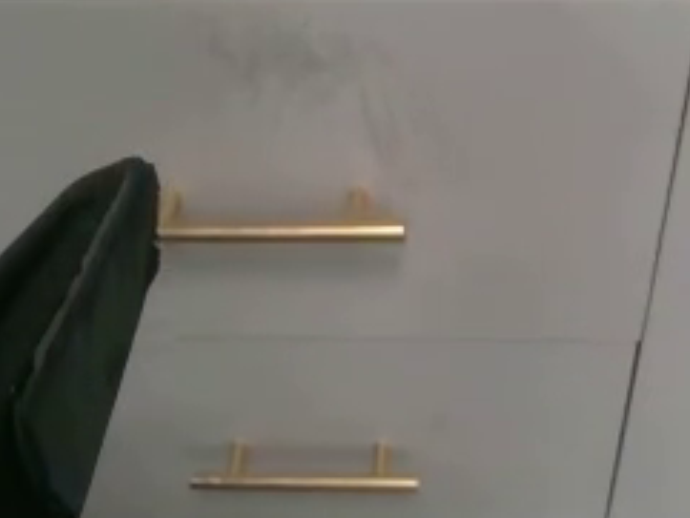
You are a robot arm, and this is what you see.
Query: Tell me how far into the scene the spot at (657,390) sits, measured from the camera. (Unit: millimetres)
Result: About 616 millimetres from the camera.
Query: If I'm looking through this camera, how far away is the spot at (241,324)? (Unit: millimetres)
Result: The spot at (241,324) sits about 583 millimetres away.
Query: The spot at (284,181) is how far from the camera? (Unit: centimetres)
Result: Roughly 49.6 centimetres.
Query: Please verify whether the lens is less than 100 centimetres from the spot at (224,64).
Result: Yes.
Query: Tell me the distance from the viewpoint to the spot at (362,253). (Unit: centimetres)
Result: Looks like 53.1 centimetres.
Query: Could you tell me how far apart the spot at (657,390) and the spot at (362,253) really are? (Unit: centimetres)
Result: Approximately 23.4 centimetres.
